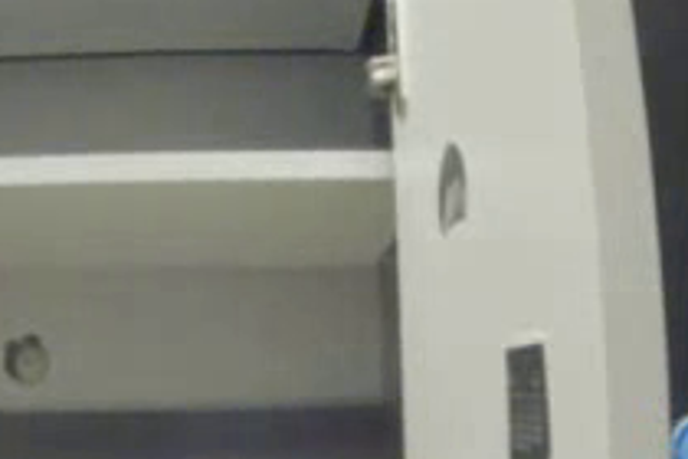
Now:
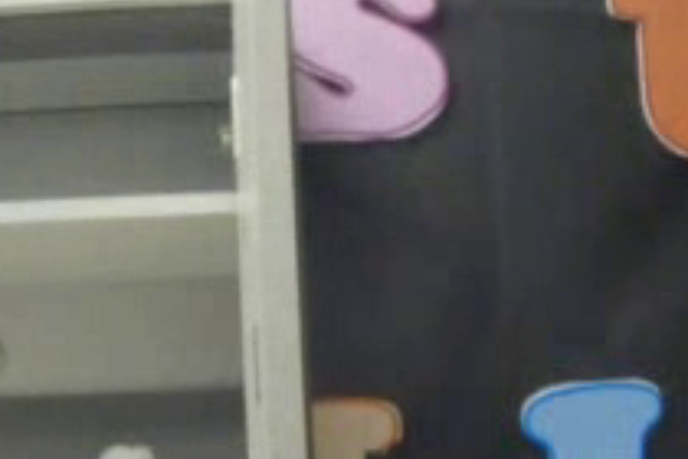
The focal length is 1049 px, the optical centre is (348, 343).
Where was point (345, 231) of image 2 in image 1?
hidden
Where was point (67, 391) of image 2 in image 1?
[125, 407]
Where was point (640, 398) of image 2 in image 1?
out of view
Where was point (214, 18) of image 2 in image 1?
out of view
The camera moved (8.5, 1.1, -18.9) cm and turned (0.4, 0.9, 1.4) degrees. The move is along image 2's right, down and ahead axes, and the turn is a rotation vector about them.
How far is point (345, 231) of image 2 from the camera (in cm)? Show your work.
Match in image 1: hidden, so can't triangulate
Depth by eye ≈ 102.9 cm
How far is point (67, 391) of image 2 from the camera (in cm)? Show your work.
Match in image 1: (125, 407)
Lens distortion: too large to triangulate
Depth by eye ≈ 92.3 cm
